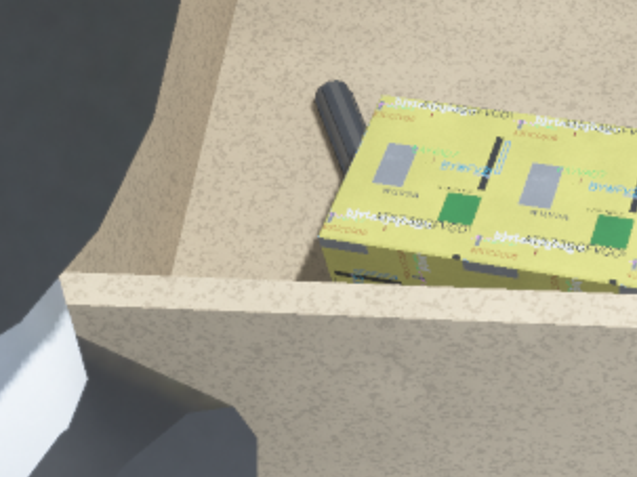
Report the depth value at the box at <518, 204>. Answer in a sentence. The box at <518, 204> sits about 53.0cm away.
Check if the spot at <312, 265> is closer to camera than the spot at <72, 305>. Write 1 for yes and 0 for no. 0
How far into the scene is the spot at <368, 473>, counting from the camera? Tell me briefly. Roughly 55.0cm.
